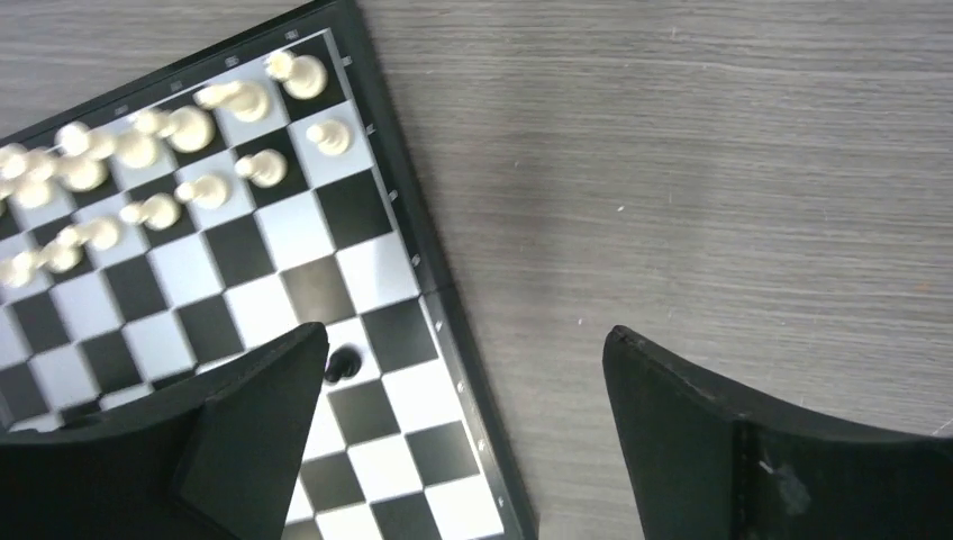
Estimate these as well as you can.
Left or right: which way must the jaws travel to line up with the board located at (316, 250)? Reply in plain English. The answer is left.
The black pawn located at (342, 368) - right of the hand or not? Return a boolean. false
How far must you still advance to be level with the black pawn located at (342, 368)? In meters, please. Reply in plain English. 0.035 m or so.
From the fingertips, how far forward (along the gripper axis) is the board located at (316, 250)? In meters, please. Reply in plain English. I'd say 0.078 m.
